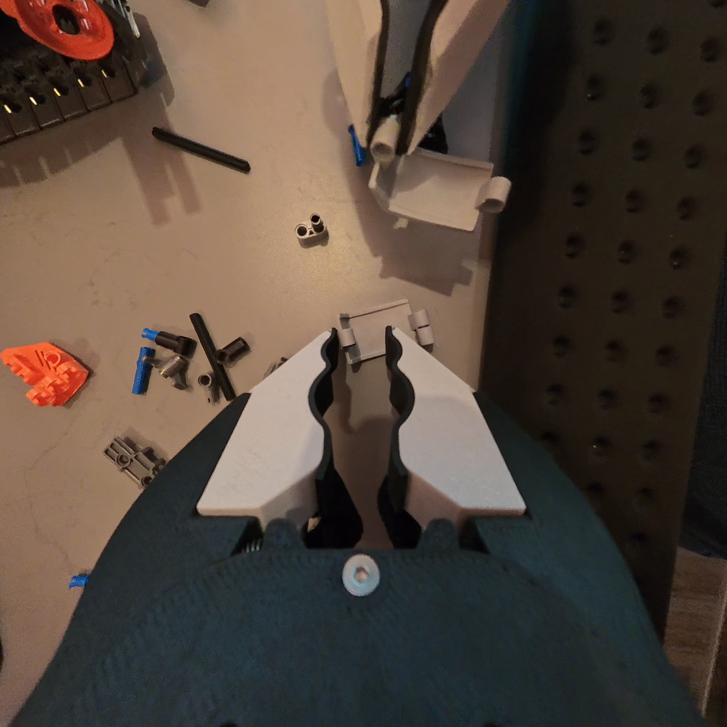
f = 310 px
Query: Find the distance between the spot at pixel [20, 516] and the camera. Measure in inches.
Result: Around 6.3 inches
Query: From where the camera is, is the spot at pixel [626, 210] the more distant one compared to the spot at pixel [281, 500]?
Result: Yep
Query: How much more distant than the spot at pixel [503, 421] is the spot at pixel [680, 83] (inches)?
Result: Around 1.7 inches
Query: Compute the depth of the spot at pixel [341, 24] in camera coordinates. Measure in inches.
Result: Around 3.0 inches
Query: How far does the camera sit from the spot at pixel [637, 531] (inches)?
Result: Around 5.5 inches
